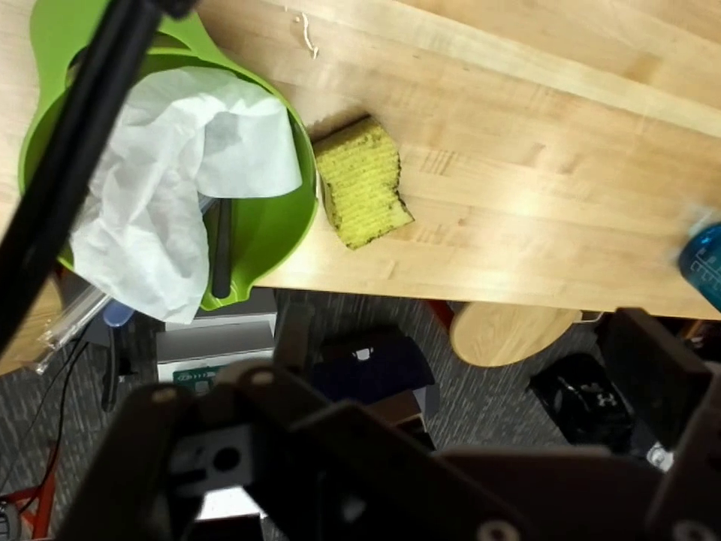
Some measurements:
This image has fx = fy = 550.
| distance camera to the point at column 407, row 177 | 51.3 centimeters. |
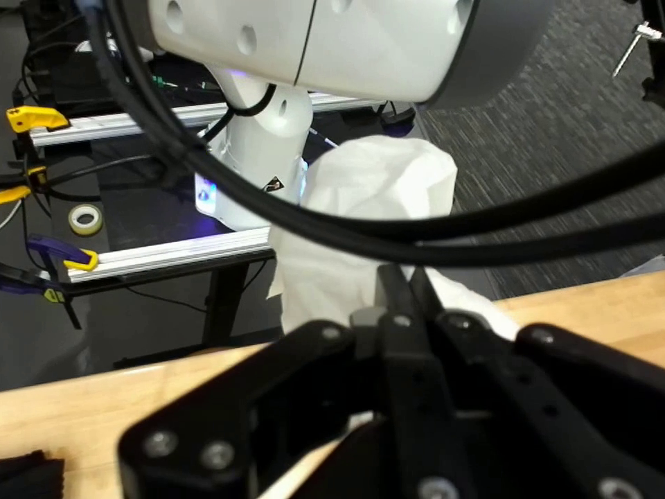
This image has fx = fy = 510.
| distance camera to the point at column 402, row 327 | 12.5 centimeters. |
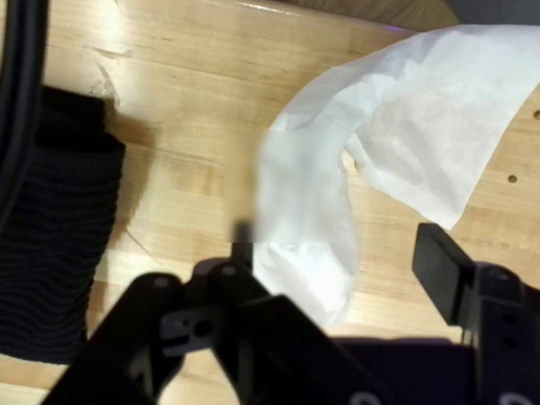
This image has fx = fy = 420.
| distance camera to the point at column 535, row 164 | 27.5 centimeters. |
